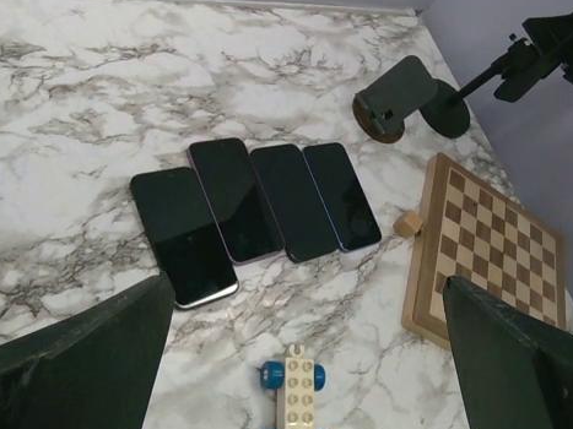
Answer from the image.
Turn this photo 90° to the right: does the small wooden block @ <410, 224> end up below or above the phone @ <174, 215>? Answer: below
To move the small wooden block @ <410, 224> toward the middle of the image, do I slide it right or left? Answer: left
